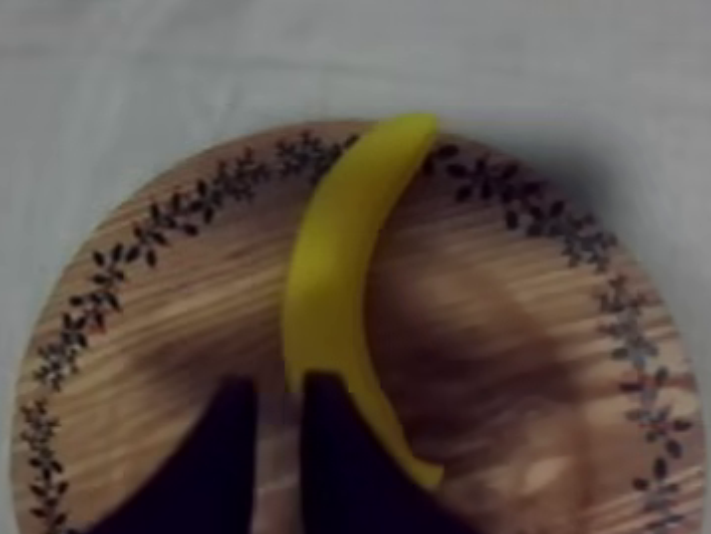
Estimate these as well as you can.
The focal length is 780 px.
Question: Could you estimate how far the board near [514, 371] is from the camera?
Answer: 0.306 meters

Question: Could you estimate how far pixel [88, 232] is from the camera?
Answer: 0.351 meters

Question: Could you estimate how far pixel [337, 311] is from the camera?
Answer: 0.290 meters

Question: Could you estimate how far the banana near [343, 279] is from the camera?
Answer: 0.290 meters

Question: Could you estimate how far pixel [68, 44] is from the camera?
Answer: 0.365 meters

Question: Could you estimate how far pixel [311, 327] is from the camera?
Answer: 0.290 meters

